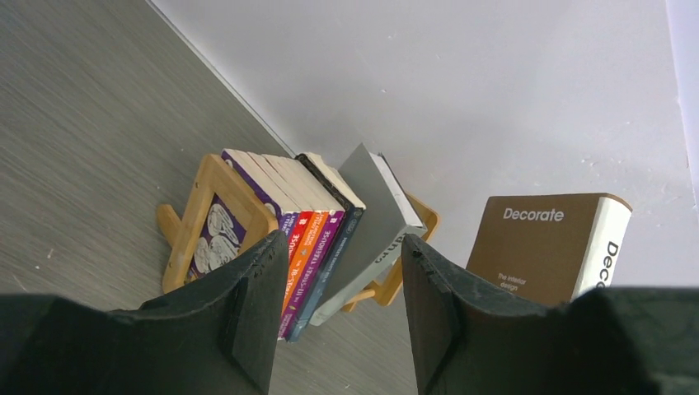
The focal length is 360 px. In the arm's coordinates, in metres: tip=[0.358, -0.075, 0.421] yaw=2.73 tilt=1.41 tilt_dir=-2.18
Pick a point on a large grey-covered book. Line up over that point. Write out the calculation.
Large grey-covered book: pixel (391, 220)
Spot straight below the gripper: (56, 316)
Offset right in the picture ≈ 0.230 m
Offset up in the picture ≈ 0.112 m
Picture right, in the arm's axes = (cos(yaw), sin(yaw)) = (cos(2.73), sin(2.73)) = (-0.916, 0.400)
Picture up, in the arm's axes = (-sin(yaw), cos(yaw)) = (-0.400, -0.916)
Move = offset right × picture right + offset up × picture up = 0.230 × (-0.916, 0.400) + 0.112 × (-0.400, -0.916) = (-0.255, -0.011) m
New position = tip + move = (0.358, -0.075) + (-0.255, -0.011) = (0.103, -0.086) m
Length of the move = √((-0.255)² + (-0.011)²) = 0.255 m
Lined up to begin with (within 0.02 m)? 0.255 ≥ 0.02, so no
